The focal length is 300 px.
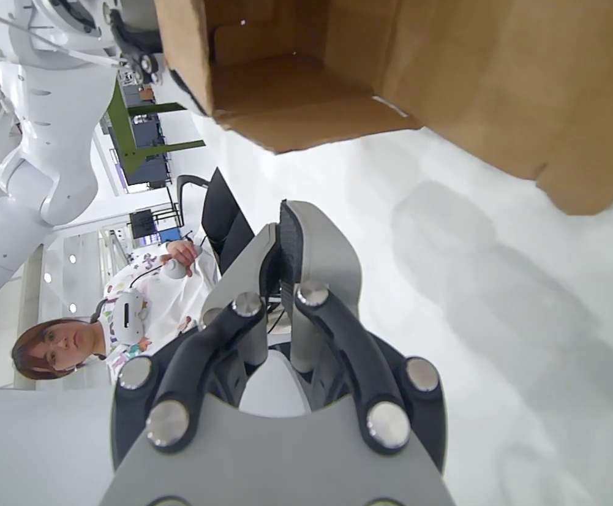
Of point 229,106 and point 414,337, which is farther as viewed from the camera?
point 414,337

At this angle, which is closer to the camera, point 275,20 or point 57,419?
point 275,20

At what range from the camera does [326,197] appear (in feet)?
0.68

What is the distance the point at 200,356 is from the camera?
0.234 ft

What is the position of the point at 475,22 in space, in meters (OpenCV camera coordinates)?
(0.054, -0.073, 0.083)

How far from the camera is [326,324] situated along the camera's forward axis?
80 millimetres

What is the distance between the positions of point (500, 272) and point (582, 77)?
6.7 cm

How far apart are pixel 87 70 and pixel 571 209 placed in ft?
1.25

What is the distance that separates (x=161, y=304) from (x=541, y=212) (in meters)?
1.00

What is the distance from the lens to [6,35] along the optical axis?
196 millimetres

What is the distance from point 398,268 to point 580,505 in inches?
4.66

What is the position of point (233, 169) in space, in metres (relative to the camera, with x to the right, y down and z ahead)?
(-0.110, -0.123, 0.417)

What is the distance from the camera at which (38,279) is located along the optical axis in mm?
4698

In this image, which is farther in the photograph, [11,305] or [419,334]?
[11,305]

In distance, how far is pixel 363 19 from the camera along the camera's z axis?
0.12m

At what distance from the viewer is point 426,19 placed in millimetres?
96

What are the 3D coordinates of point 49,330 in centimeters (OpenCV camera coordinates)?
(-77.0, 23.6, 82.9)

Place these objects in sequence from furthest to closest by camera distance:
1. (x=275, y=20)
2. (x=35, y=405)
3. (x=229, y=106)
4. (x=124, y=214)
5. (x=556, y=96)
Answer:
(x=124, y=214) > (x=35, y=405) > (x=275, y=20) > (x=229, y=106) > (x=556, y=96)

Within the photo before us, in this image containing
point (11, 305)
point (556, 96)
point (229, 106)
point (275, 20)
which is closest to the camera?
point (556, 96)

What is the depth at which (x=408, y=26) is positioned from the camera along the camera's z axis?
0.10 meters

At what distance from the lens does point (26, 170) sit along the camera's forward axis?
1.093ft

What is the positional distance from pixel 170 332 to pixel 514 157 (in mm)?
981

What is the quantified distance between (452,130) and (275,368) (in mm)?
492
